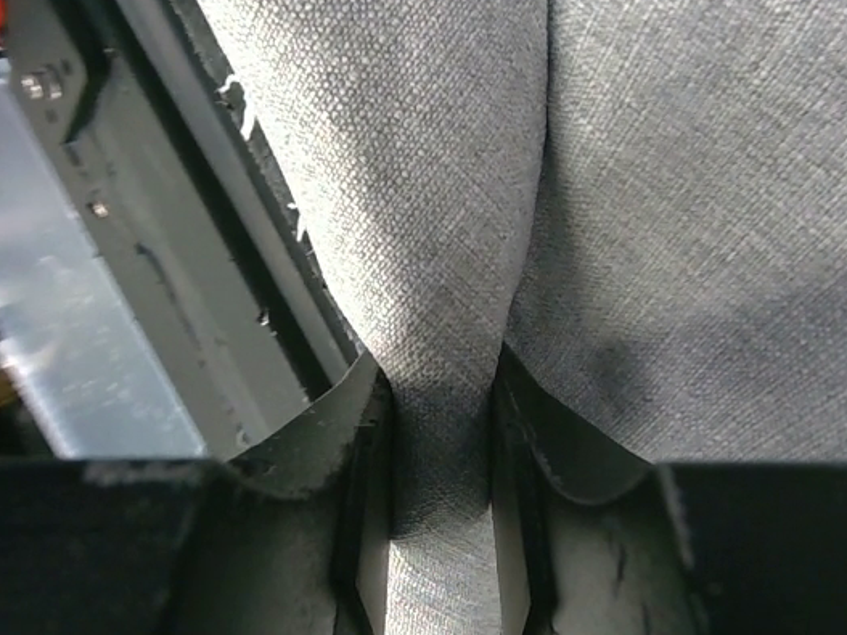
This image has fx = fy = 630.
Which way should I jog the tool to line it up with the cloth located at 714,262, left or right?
right
